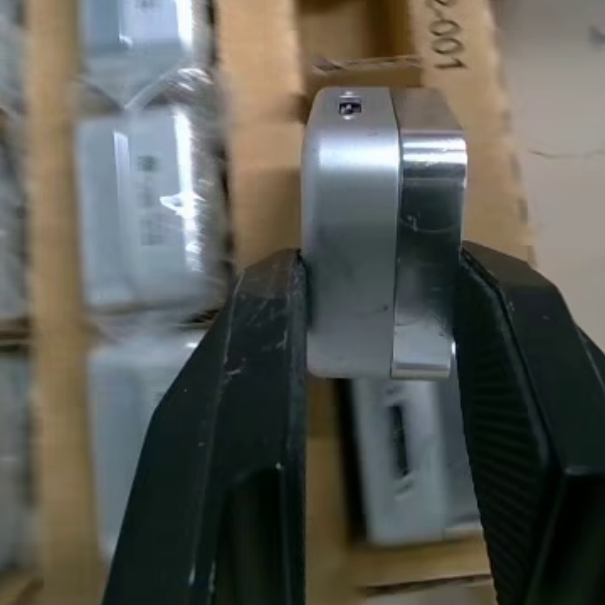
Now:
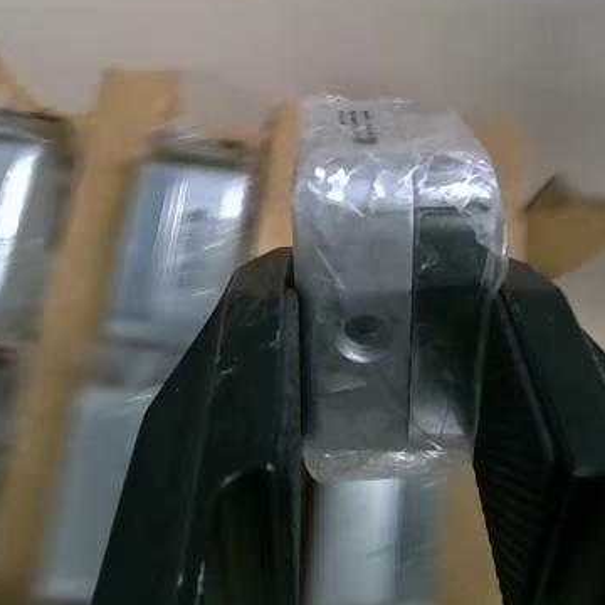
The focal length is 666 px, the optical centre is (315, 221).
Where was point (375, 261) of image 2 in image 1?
moved
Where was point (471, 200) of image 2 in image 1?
moved
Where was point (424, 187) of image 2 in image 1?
moved
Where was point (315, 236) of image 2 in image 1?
moved
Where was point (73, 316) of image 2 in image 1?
[50, 67]
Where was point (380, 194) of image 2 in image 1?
moved
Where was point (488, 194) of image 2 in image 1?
moved
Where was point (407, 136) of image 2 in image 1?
moved
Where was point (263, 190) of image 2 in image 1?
out of view
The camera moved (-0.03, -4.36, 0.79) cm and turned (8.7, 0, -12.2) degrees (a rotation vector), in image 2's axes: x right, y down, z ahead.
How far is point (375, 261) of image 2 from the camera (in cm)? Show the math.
Same point in image 1: it moved, so can't triangulate
Estimated depth ≈ 7.9 cm
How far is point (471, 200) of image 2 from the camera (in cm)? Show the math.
Same point in image 1: it moved, so can't triangulate
Estimated depth ≈ 7.8 cm
